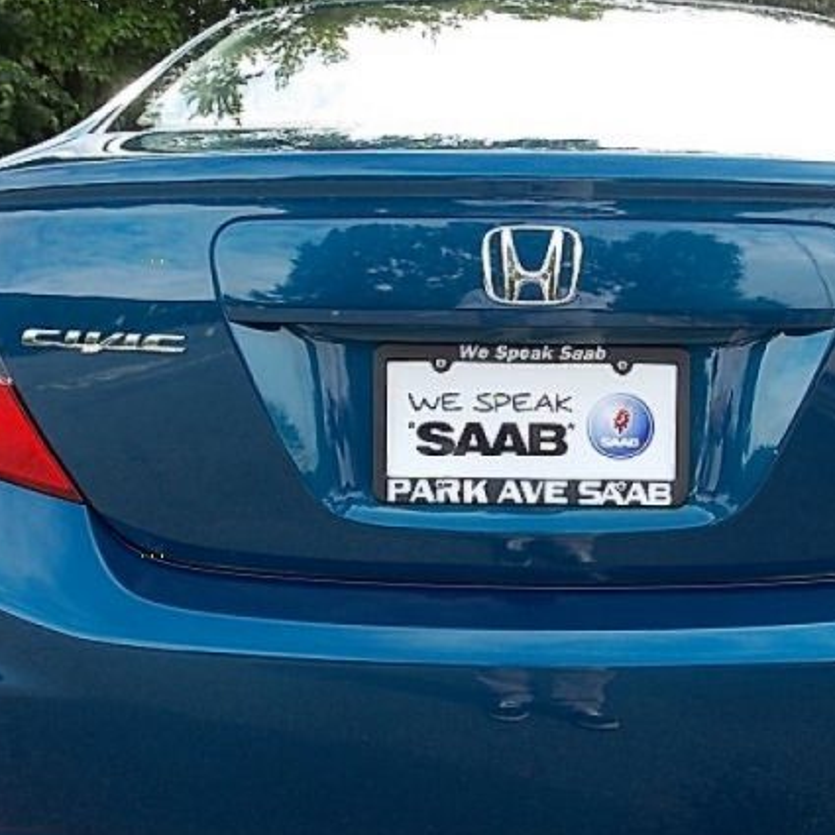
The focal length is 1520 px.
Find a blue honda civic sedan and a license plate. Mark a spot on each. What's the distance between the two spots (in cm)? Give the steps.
Blue honda civic sedan: pixel (535, 478), depth ≈ 164.5 cm
License plate: pixel (529, 427), depth ≈ 163.5 cm
Difference across the image ≈ 5.6 cm
Depth difference = 164.5 - 163.5 = 1.0 cm
Total distance = √(difference across the image² + depth difference²) = √(5.6² + 1.0²) = 5.7 cm
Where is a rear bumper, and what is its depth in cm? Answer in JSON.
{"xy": [537, 806], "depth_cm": 163.4}
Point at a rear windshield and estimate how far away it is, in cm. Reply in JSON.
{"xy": [547, 81], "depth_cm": 217.6}
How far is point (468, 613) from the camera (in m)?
1.635
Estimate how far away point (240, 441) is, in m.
1.639
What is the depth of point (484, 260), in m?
1.603
